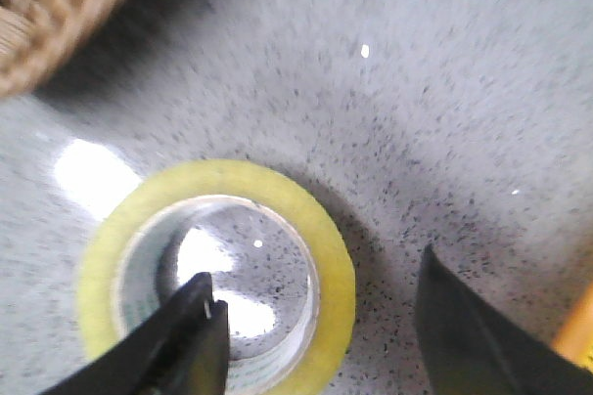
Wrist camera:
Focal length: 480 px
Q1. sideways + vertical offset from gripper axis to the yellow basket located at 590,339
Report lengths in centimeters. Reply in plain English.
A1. I'd say 10.2cm right and 5.3cm down.

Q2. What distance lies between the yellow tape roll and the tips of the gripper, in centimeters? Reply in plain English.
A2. I'd put it at 9.6cm.

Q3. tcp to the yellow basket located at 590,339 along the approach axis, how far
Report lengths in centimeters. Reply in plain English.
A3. Looks like 5.2cm.

